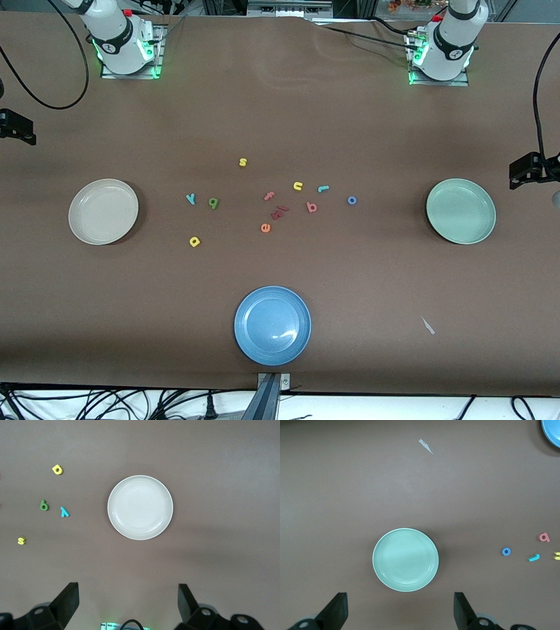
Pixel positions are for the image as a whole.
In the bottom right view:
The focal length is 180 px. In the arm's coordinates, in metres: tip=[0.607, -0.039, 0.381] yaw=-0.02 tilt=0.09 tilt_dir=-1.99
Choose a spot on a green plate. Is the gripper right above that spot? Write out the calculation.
Green plate: at (405, 559)
Spot straight below the gripper: (413, 526)
Error right in the image ≈ -0.028 m
Error up in the image ≈ -0.101 m
Image right, in the arm's axes = (cos(yaw), sin(yaw)) = (cos(-0.02), sin(-0.02)) = (1.000, -0.020)
Image up, in the arm's axes = (-sin(yaw), cos(yaw)) = (0.020, 1.000)
Move = error right · image right + error up · image up = -0.028 · (1.000, -0.020) + (-0.101) · (0.020, 1.000) = (-0.030, -0.100) m
New position = tip + move = (0.607, -0.039) + (-0.030, -0.100) = (0.577, -0.139) m
Length of the move = √((-0.030)² + (-0.100)²) = 0.104 m
Lined up (within 0.02 m)? 0.104 ≥ 0.02, so no
